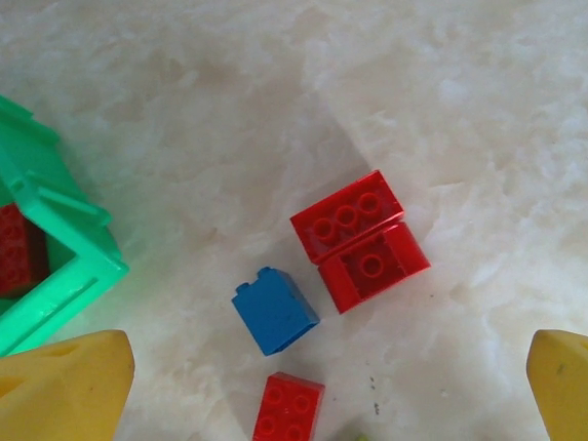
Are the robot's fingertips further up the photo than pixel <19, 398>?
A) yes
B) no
A
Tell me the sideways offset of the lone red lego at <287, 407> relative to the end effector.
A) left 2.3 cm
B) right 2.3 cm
A
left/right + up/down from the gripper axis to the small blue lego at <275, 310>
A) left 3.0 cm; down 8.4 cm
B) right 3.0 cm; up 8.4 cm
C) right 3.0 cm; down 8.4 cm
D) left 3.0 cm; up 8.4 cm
A
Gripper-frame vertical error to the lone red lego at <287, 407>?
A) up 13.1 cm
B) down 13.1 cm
B
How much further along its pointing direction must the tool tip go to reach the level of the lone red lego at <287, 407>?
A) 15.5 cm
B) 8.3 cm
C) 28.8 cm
B
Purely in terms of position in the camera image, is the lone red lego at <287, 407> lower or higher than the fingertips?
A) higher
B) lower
B
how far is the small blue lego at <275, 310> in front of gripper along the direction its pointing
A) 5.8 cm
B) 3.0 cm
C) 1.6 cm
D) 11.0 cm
D
